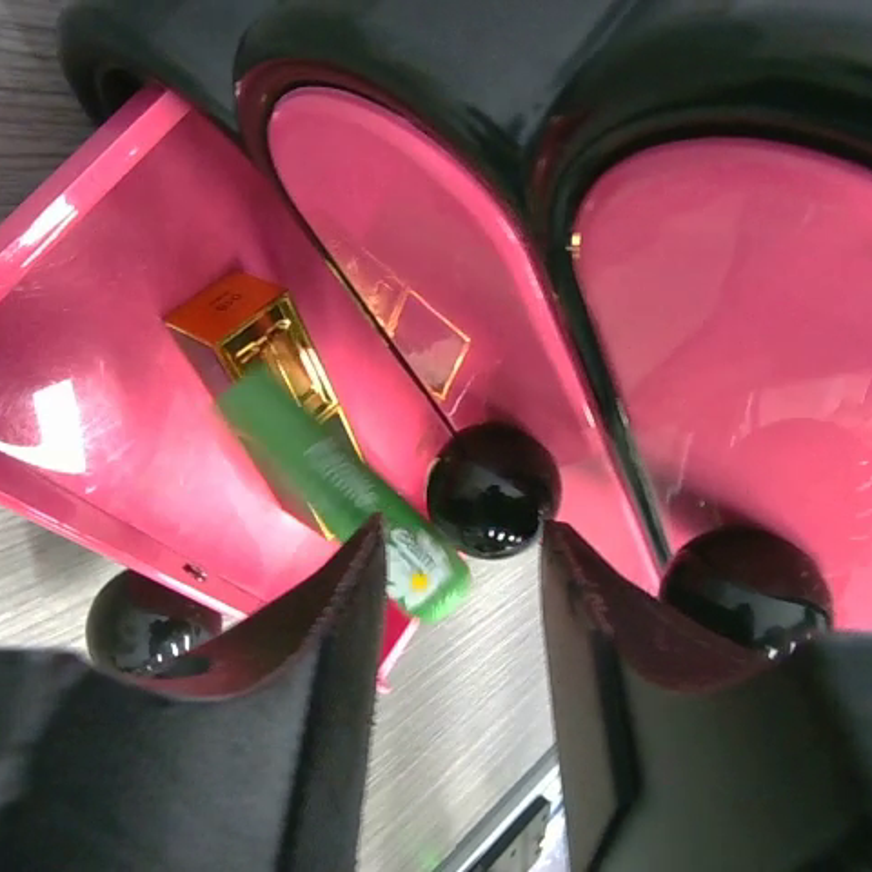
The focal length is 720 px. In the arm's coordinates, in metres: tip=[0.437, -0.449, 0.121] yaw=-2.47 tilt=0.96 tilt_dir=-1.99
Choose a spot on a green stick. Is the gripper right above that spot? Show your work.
Green stick: pixel (335, 487)
Going straight down, the gripper lands at: (455, 520)
Gap right in the image ~ -0.002 m
Gap up in the image ~ -0.005 m (measured in the arm's xy plane; from this camera angle, the point appears above the landing spot)
Image right, in the arm's axes = (cos(yaw), sin(yaw)) = (cos(-2.47), sin(-2.47)) = (-0.783, -0.622)
Image up, in the arm's axes = (-sin(yaw), cos(yaw)) = (0.622, -0.783)
Move = gap right * image right + gap up * image up = -0.002 * (-0.783, -0.622) + (-0.005) * (0.622, -0.783) = (-0.002, 0.005) m
New position = tip + move = (0.437, -0.449) + (-0.002, 0.005) = (0.435, -0.444) m
Length of the move = sqrt((-0.002)**2 + 0.005**2) = 0.005 m
Lined up (within 0.02 m)? 0.005 < 0.02, so yes
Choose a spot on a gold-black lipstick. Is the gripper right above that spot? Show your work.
Gold-black lipstick: pixel (253, 331)
Going straight down, the gripper lands at: (455, 520)
Gap right in the image ~ -0.004 m
Gap up in the image ~ 0.031 m
Image right, in the arm's axes = (cos(yaw), sin(yaw)) = (cos(-2.47), sin(-2.47)) = (-0.783, -0.622)
Image up, in the arm's axes = (-sin(yaw), cos(yaw)) = (0.622, -0.783)
Move = gap right * image right + gap up * image up = -0.004 * (-0.783, -0.622) + 0.031 * (0.622, -0.783) = (0.022, -0.022) m
New position = tip + move = (0.437, -0.449) + (0.022, -0.022) = (0.459, -0.471) m
Length of the move = sqrt(0.022**2 + (-0.022)**2) = 0.031 m
Lined up (within 0.02 m)? 0.031 >= 0.02, so no
